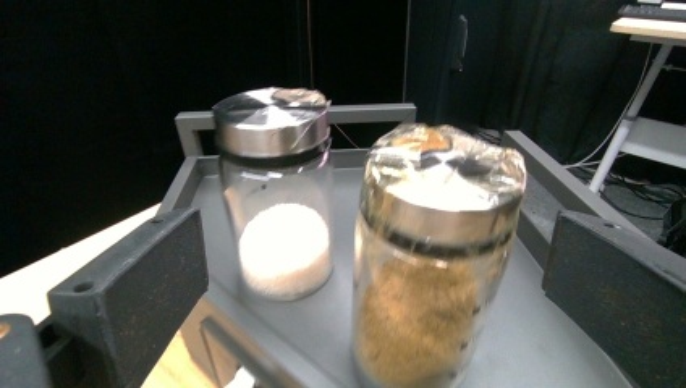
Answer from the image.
Which one is farther, camera-wise: the white-filled jar or the spot at (507,118)? It may not be in the frame, in which case answer "unknown".
Answer:
The spot at (507,118), I'd say.
Does the photo show a brown-filled jar? Reply YES or NO.
Answer:
YES
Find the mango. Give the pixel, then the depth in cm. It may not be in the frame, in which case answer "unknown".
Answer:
unknown
the depth at the spot at (322,81)?
Answer:
About 145.2 centimetres.
